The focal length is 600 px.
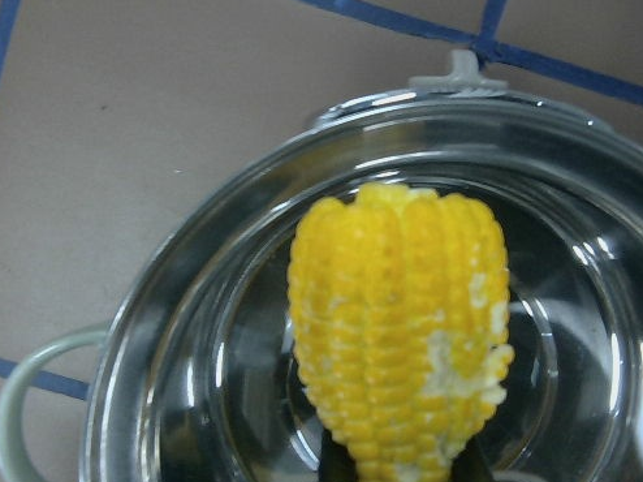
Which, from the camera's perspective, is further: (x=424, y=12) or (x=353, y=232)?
(x=424, y=12)

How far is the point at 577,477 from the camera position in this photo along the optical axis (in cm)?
27.8

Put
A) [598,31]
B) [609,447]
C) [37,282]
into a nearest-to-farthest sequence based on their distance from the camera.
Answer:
1. [609,447]
2. [598,31]
3. [37,282]

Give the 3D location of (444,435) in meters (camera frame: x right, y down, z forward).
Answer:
(0.026, 0.041, 0.128)

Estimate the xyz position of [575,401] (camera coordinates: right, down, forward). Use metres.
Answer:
(0.121, 0.076, 0.283)

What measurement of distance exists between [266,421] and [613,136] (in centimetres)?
19.7

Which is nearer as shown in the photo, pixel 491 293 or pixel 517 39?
pixel 491 293

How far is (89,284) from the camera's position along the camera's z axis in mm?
336

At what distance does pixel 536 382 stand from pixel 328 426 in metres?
0.19

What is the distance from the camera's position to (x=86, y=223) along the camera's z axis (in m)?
0.33

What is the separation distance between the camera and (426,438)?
127 mm

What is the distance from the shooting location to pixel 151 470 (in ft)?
0.71

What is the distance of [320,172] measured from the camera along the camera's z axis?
0.664 ft

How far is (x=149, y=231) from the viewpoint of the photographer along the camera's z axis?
0.33 metres

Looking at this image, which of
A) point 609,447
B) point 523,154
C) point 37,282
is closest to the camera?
point 523,154

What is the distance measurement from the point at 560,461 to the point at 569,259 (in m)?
0.10

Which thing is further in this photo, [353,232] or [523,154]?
[523,154]

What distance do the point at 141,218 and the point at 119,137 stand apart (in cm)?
4.5

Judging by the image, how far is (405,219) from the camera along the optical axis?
0.429 feet

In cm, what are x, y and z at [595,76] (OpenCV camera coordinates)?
(14.5, -8.7, 31.2)

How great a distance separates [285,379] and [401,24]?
0.626 feet

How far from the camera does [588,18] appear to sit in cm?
30.9

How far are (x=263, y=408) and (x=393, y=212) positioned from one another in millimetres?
186
